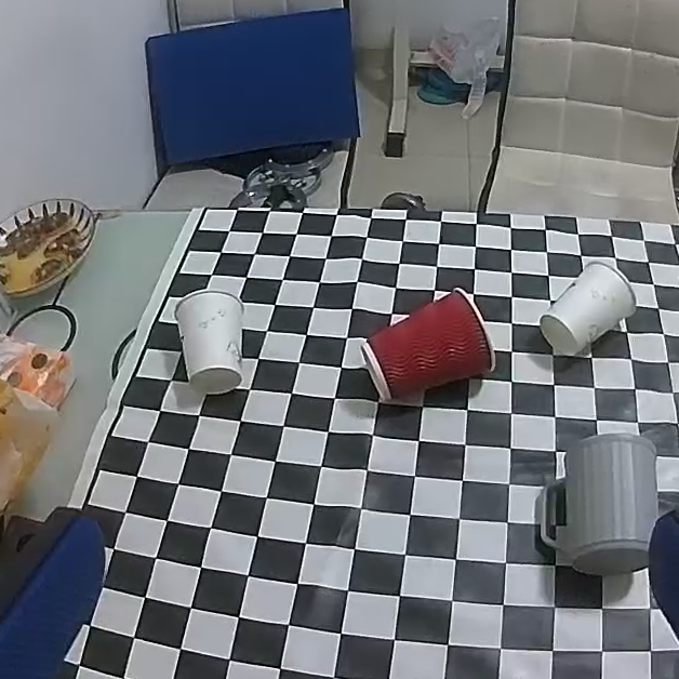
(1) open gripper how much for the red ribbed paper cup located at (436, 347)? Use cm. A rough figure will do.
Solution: 7 centimetres.
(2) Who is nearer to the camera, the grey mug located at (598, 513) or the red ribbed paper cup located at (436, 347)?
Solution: The grey mug.
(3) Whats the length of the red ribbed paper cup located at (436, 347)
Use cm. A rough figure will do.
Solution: 12 centimetres.
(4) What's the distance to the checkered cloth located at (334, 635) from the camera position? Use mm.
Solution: 501 millimetres.
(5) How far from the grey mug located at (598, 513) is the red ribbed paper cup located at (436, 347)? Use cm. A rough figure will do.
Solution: 21 centimetres.
